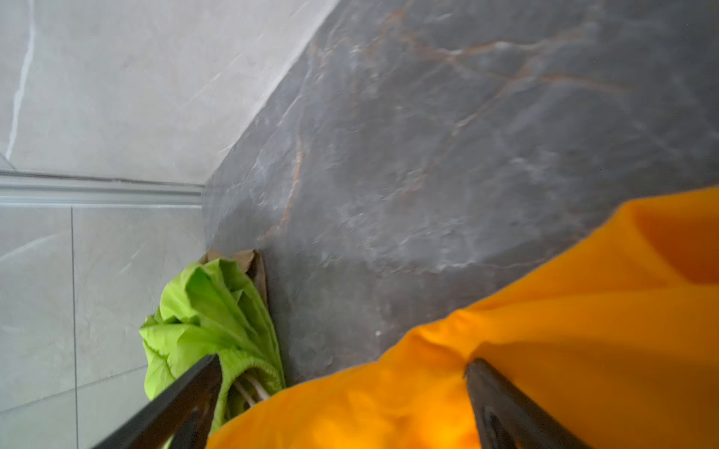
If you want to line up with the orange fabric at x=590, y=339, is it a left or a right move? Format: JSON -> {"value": "right"}
